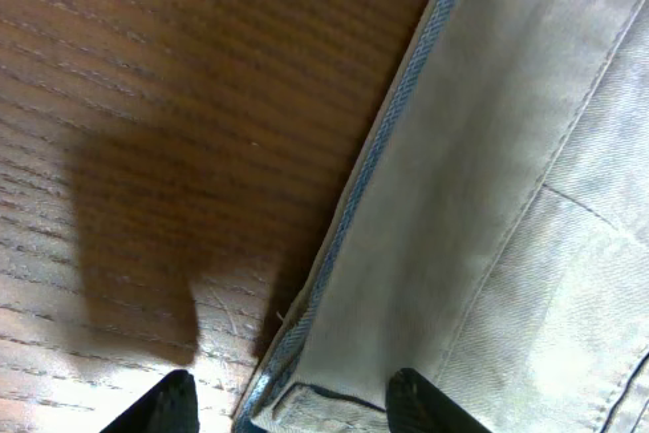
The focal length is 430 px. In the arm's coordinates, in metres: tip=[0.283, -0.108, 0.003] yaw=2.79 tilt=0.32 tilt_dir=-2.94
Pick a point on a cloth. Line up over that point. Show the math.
Cloth: pixel (512, 272)
Where the gripper would land: (289, 392)
Gap right in the image ≈ 0.053 m
Gap up in the image ≈ 0.025 m
Image right, in the arm's axes = (cos(yaw), sin(yaw)) = (cos(2.79), sin(2.79)) = (-0.939, 0.344)
Image up, in the arm's axes = (-sin(yaw), cos(yaw)) = (-0.344, -0.939)
Move = gap right × image right + gap up × image up = 0.053 × (-0.939, 0.344) + 0.025 × (-0.344, -0.939) = (-0.058, -0.005) m
Goal = tip + move = (0.283, -0.108) + (-0.058, -0.005) = (0.225, -0.113) m
Distance to move = √((-0.058)² + (-0.005)²) = 0.058 m
Lined up before the move (within 0.02 m)? 0.058 ≥ 0.02, so no
